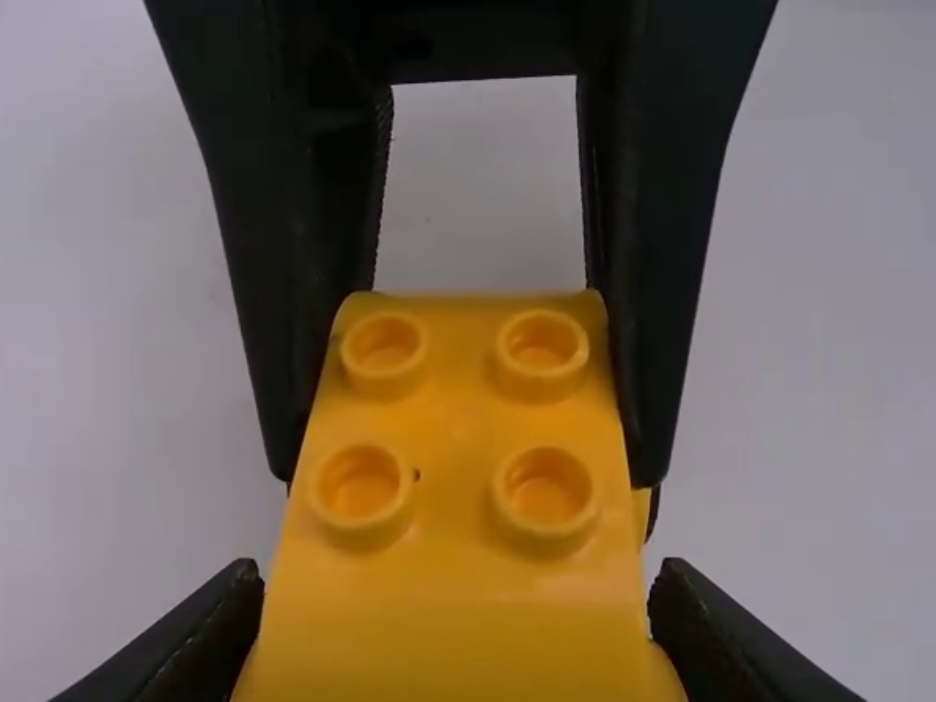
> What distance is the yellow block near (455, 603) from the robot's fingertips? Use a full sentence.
The separation between the fingertips and the yellow block near (455, 603) measures 4.1 cm.
